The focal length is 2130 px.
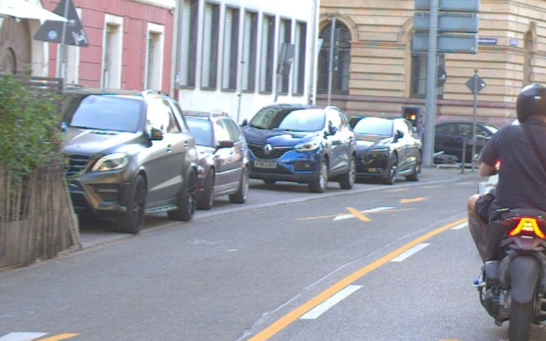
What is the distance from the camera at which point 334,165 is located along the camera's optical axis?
38989mm

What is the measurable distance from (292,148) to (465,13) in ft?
64.0

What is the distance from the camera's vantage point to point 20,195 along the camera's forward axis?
65.7 feet

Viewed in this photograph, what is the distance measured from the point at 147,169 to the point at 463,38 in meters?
33.1

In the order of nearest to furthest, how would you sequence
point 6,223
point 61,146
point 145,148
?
1. point 6,223
2. point 61,146
3. point 145,148

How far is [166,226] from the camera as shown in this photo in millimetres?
26389

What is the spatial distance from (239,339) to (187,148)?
12.7m

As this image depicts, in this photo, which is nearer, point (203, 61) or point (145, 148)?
point (145, 148)

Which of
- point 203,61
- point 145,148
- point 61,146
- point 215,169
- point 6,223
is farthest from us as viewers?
point 203,61

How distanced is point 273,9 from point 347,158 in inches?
556

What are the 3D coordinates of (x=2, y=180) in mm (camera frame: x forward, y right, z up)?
(19434, -2442, -90)

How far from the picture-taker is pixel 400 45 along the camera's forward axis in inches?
2816

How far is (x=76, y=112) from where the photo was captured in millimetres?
22503

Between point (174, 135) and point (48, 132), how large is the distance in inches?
216

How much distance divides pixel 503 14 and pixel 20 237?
169 feet

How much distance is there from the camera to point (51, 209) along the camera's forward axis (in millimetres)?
20818

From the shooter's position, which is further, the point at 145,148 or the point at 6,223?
the point at 145,148

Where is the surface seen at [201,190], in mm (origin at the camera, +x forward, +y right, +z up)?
(27986, -933, -268)

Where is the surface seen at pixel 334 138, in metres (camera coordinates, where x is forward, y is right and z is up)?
(39.27, 1.14, 0.59)

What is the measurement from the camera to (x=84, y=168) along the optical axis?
71.9 feet

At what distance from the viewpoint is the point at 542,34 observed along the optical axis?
72.0 meters

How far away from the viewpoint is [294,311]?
16197mm

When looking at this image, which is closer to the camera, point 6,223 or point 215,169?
point 6,223
